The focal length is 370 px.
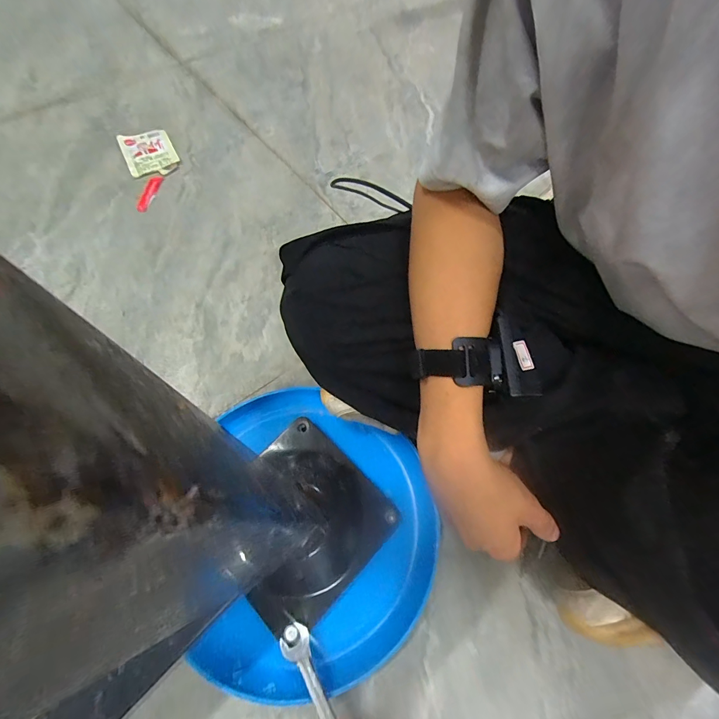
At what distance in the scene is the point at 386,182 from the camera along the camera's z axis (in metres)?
0.685

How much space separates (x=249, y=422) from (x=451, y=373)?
0.910 ft

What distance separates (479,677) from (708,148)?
0.445 meters

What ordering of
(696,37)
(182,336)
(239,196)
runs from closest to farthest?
(696,37), (182,336), (239,196)

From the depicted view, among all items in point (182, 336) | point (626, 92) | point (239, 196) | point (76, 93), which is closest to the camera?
point (626, 92)

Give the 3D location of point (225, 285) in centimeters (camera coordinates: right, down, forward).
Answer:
(-20.2, -11.2, 55.1)

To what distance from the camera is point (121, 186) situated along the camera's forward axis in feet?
2.178

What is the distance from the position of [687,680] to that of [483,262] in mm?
445

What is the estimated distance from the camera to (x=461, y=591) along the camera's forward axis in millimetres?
380

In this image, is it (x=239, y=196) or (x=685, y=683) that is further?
(x=239, y=196)

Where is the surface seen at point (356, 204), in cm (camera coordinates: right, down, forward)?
(-0.5, -26.9, 63.5)

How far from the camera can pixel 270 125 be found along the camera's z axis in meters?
0.739

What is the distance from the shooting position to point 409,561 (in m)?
0.380

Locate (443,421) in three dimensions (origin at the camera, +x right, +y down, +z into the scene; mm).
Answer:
(61, 45, 265)

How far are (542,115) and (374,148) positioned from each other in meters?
0.579

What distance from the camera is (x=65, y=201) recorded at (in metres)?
0.623

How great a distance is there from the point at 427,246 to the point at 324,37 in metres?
0.930

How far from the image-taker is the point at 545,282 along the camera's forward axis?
0.332m

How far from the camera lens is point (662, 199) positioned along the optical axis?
0.195 metres

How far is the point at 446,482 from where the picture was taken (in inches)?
10.36

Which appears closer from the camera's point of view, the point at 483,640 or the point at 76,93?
the point at 483,640

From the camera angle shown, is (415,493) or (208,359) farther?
(208,359)

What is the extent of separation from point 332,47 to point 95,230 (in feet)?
2.349
